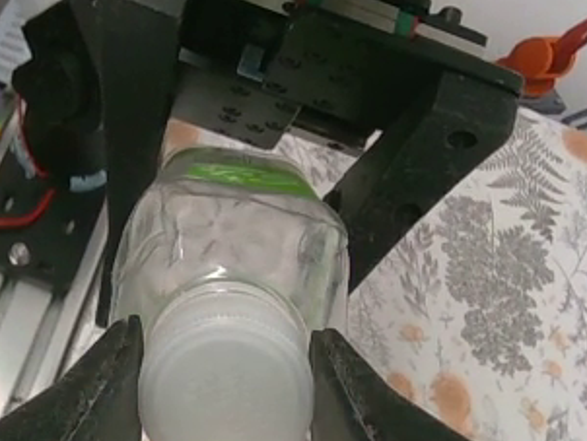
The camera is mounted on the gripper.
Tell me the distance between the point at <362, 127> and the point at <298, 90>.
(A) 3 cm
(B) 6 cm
(A) 3 cm
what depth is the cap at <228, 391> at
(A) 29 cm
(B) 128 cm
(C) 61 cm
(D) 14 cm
(D) 14 cm
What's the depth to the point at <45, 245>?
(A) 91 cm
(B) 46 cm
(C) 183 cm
(B) 46 cm
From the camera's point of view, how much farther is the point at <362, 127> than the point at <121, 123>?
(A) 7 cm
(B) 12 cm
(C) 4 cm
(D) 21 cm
(C) 4 cm
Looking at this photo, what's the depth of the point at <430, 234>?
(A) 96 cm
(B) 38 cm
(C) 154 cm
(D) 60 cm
(D) 60 cm
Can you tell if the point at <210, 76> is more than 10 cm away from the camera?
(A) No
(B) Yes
(B) Yes
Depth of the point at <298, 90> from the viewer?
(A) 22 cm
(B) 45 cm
(A) 22 cm
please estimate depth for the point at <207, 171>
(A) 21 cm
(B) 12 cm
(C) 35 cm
(A) 21 cm
